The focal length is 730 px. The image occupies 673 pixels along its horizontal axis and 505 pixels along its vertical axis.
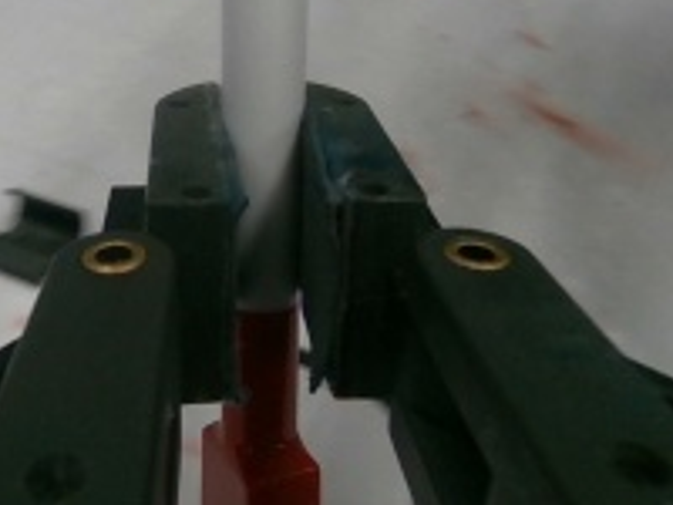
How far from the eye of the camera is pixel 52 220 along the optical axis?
0.472 feet

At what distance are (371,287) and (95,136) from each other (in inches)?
4.63

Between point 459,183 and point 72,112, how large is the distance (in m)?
0.093

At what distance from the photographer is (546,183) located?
0.585 ft

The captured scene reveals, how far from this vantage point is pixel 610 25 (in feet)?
0.725

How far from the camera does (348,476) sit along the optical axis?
126 millimetres

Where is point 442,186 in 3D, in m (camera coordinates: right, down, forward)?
(0.023, -0.015, 0.173)

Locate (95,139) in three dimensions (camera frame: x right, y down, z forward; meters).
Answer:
(-0.057, -0.026, 0.165)

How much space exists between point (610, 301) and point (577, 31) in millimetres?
92

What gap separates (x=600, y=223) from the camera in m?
0.174

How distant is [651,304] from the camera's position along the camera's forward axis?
16.3 centimetres

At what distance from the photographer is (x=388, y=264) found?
69 millimetres

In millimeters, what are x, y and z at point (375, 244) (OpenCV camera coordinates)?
(3, -1, 68)

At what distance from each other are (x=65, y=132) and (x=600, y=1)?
0.162 metres

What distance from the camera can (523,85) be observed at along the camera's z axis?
0.199 meters

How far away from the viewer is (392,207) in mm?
68

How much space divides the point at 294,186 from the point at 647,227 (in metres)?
0.119

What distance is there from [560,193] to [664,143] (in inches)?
1.42
